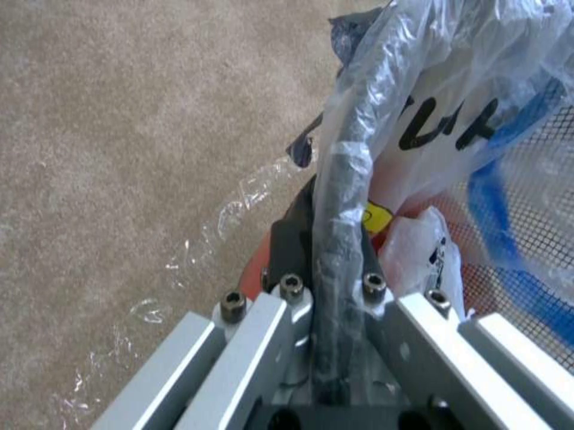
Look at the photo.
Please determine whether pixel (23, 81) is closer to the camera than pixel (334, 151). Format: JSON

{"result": false}

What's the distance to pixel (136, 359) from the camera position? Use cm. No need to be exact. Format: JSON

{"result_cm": 35}

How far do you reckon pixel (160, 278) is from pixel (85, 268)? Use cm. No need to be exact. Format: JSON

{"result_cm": 9}

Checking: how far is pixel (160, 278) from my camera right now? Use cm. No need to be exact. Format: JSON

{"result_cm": 40}

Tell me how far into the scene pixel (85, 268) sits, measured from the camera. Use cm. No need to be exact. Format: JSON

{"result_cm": 37}

